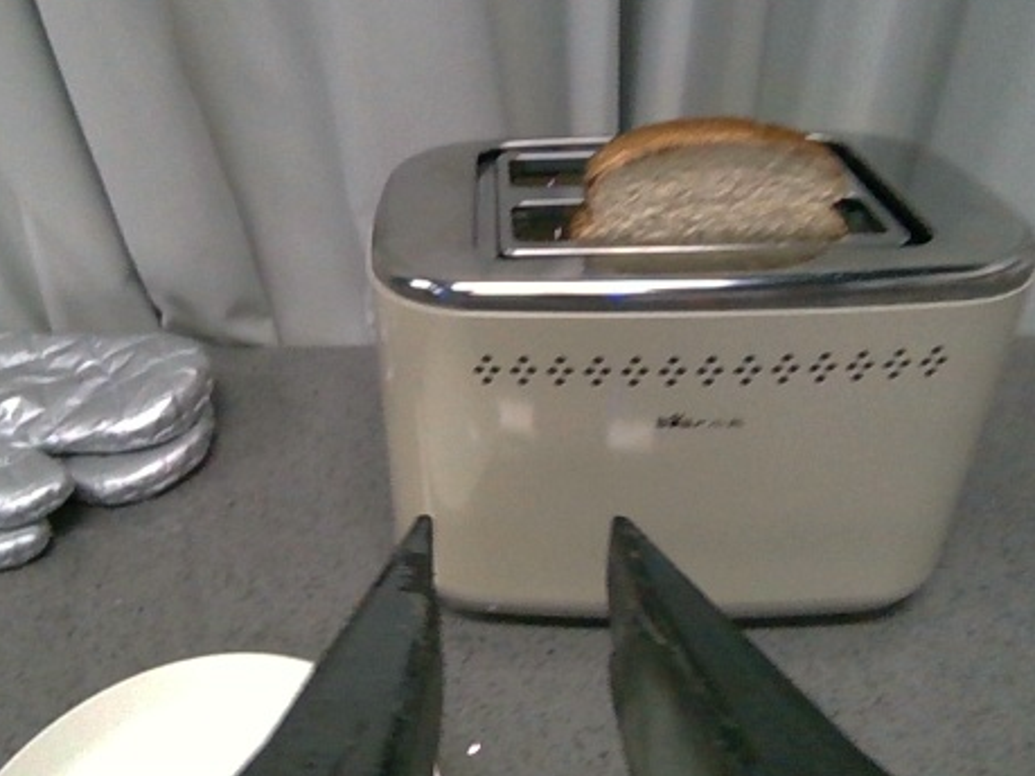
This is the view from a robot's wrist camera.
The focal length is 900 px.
Query: How long is the bread at pixel (720, 179) from one end to the other? Give it in inches.
Result: 3.8
Query: distance camera the toaster at pixel (774, 404)
Give it in inches.
Result: 13.0
Query: What distance is there between the bread at pixel (720, 179) and the toaster at pixel (774, 404)? Give it in inches.
Result: 3.4
